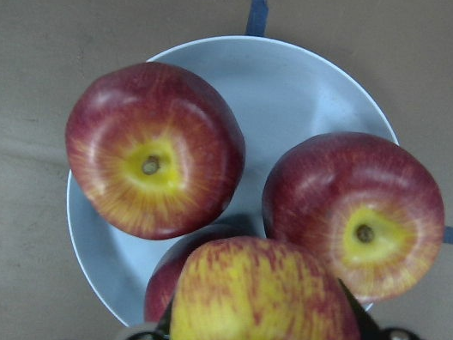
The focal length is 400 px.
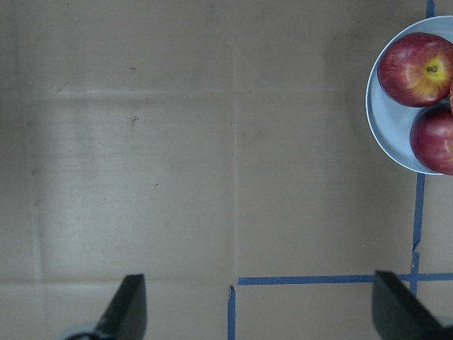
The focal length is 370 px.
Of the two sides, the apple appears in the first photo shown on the left.
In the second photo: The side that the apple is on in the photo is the right.
